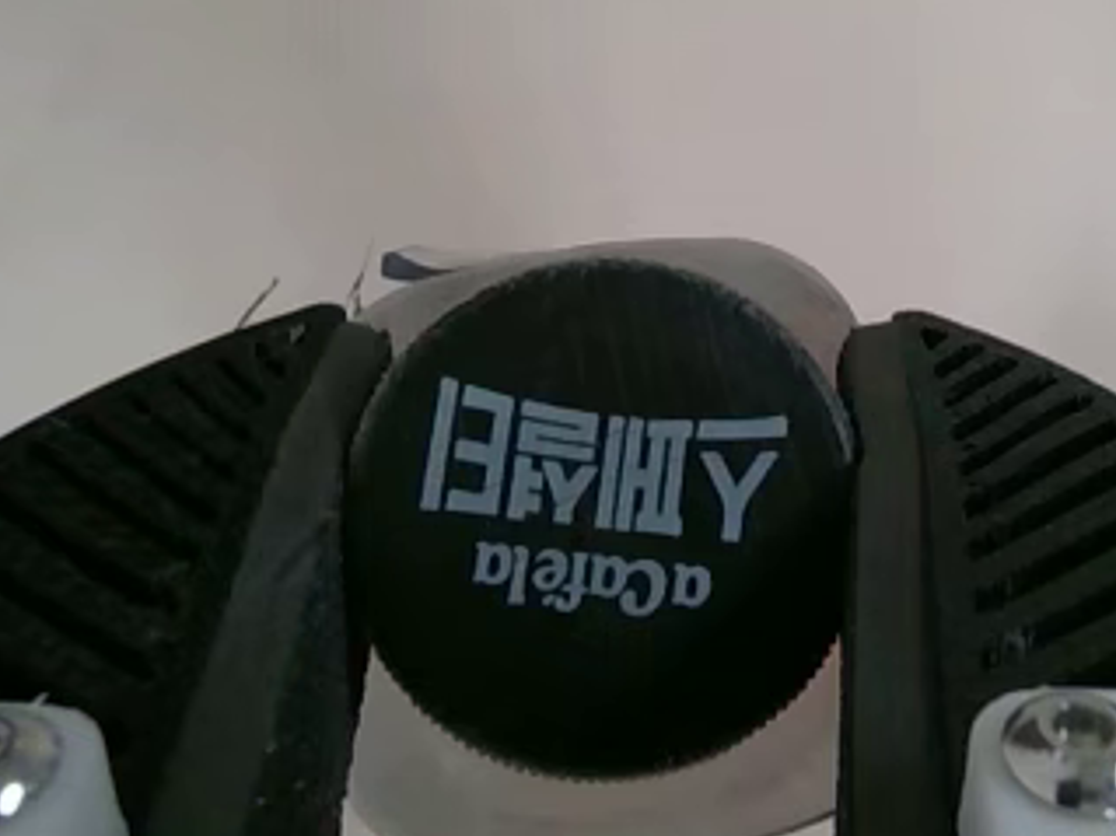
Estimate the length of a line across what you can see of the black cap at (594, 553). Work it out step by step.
True size ≈ 3.9 cm
Endpoints: (583, 773), (610, 260)
Size in pixels = √((610 - 583)² + (773 - 260)²) = 514 px
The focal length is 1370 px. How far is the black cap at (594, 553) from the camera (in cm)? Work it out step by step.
Depth = focal length × true size / size in pixels = 1370 × 3.9 / 514 = 10.4 cm
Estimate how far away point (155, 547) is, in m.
0.092
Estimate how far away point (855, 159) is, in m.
0.376
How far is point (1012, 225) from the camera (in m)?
0.377
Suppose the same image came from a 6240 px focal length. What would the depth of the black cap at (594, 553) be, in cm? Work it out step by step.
Depth = focal length × true size / size in pixels = 6240 × 3.9 / 514 = 47.3 cm
